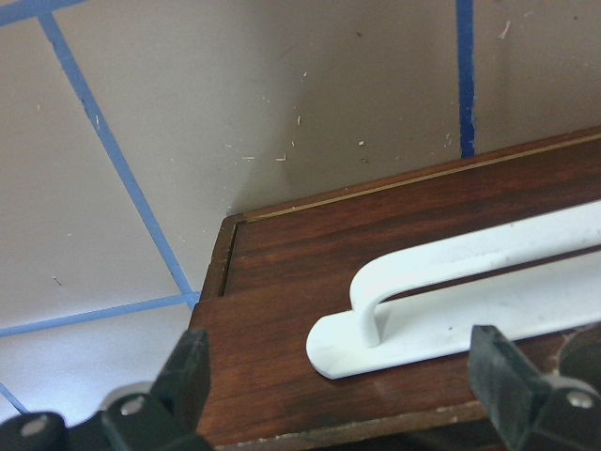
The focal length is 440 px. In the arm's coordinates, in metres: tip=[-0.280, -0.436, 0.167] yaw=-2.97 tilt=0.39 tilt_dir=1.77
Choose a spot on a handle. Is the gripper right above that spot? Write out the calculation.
Handle: pixel (554, 234)
Where the gripper would land: (324, 141)
Error right in the picture: about 0.085 m
Error up in the picture: about 0.021 m (measured in the arm's xy plane; from this camera angle, the point appears below the landing spot)
Picture right, in the arm's axes = (cos(yaw), sin(yaw)) = (cos(-2.97), sin(-2.97)) = (-0.985, -0.171)
Picture up, in the arm's axes = (-sin(yaw), cos(yaw)) = (0.171, -0.985)
Move = error right * picture right + error up * picture up = 0.085 * (-0.985, -0.171) + 0.021 * (0.171, -0.985) = (-0.080, -0.035) m
New position = tip + move = (-0.280, -0.436) + (-0.080, -0.035) = (-0.360, -0.471) m
Length of the move = sqrt((-0.080)^2 + (-0.035)^2) = 0.087 m
Lined up (within 0.02 m)? 0.087 >= 0.02, so no
